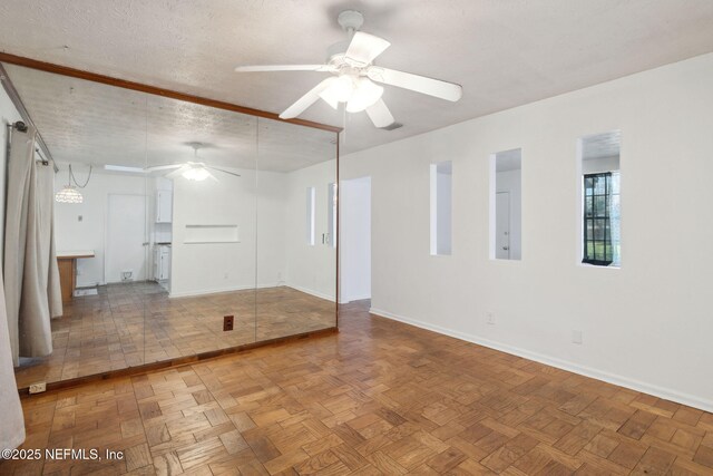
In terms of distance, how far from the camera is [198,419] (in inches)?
87.0

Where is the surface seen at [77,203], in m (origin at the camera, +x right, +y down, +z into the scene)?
(-2.16, -0.27, 2.75)

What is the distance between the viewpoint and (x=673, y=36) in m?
2.14

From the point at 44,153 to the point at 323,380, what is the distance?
271 cm

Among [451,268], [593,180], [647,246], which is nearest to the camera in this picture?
[647,246]

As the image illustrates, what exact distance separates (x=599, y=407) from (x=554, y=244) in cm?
130

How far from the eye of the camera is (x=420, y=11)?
6.27 ft

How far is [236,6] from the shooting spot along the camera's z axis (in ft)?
6.13

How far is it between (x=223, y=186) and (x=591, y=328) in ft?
11.4

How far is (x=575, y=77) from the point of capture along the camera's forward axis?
2.72 meters

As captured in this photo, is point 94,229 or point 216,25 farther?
point 94,229

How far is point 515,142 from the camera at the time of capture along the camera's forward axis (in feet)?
11.2

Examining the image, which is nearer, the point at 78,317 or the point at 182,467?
the point at 182,467

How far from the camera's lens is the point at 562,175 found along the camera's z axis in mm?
3066

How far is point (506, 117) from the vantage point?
11.4 ft

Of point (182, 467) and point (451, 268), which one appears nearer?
point (182, 467)

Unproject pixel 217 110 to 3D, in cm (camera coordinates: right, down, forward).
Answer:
(-131, -120, 335)

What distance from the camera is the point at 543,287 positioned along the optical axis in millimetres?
3188

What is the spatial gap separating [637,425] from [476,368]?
112cm

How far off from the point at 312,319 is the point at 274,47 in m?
2.85

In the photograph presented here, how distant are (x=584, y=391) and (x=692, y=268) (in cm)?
113

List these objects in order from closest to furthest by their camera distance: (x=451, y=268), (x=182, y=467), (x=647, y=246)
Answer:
(x=182, y=467)
(x=647, y=246)
(x=451, y=268)

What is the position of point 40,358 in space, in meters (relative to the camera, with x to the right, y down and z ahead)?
(-2.33, 0.89, 2.62)
